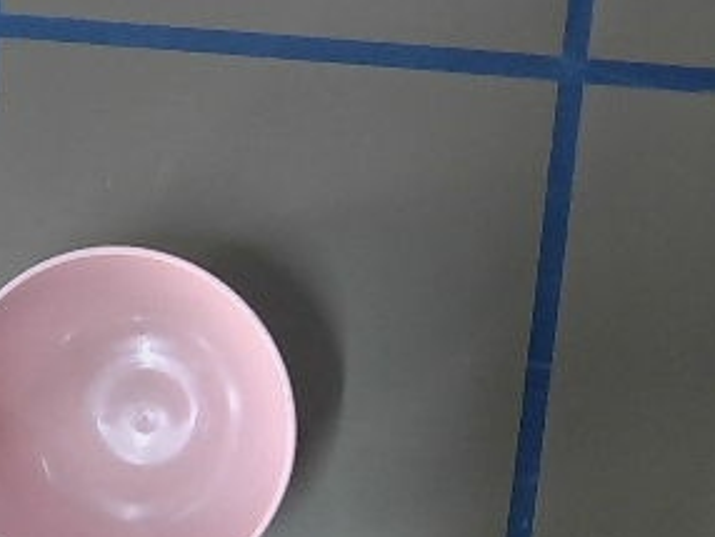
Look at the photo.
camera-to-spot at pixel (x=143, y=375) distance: 46.4 cm.
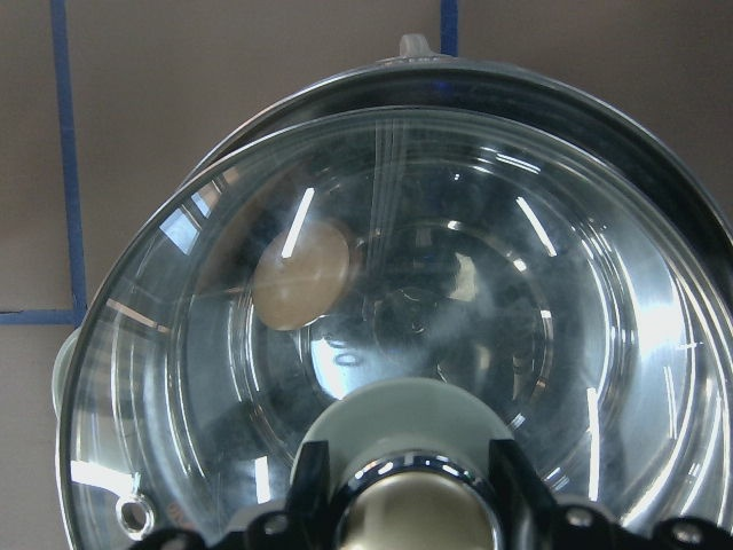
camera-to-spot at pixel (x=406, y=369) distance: 28.9 cm.
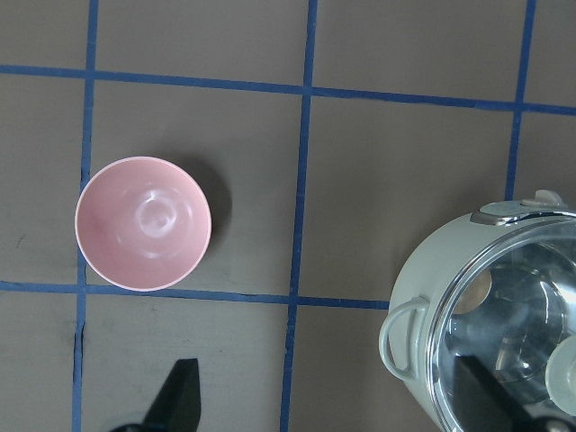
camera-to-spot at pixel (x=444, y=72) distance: 46.8 cm.
